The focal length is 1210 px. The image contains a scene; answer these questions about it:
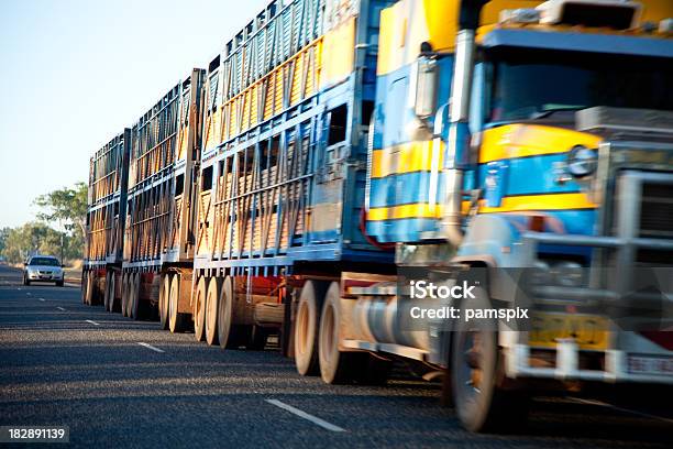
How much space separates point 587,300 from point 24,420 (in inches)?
182

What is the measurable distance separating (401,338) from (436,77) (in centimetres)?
266

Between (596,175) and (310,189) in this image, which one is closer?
(596,175)

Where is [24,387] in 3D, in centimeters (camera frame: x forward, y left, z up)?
(1221, 315, -165)

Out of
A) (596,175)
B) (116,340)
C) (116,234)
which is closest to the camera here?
(596,175)

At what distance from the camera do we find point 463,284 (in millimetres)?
9859

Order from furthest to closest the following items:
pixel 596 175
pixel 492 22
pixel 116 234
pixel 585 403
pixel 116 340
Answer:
pixel 116 234, pixel 116 340, pixel 585 403, pixel 492 22, pixel 596 175

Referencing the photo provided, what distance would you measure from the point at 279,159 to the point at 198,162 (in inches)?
302

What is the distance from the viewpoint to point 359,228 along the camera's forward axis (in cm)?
1350

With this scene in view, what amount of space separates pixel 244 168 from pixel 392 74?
7548mm

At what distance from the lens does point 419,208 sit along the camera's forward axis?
37.3 feet

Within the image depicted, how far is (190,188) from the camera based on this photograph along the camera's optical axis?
24719 mm

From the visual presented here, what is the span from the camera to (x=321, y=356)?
1438 centimetres

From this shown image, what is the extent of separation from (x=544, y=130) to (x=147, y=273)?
70.1ft

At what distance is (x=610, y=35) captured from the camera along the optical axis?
384 inches

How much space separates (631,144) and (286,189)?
8510 mm

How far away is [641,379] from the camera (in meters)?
8.33

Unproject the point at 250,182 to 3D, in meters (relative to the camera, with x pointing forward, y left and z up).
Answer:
(19.25, 1.37, 0.67)

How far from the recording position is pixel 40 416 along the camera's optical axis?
33.1 feet

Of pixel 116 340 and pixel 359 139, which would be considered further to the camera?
pixel 116 340

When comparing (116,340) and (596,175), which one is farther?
(116,340)

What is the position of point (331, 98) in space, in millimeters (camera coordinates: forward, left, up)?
(14492, 59, 1508)

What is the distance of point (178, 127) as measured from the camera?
87.6 feet
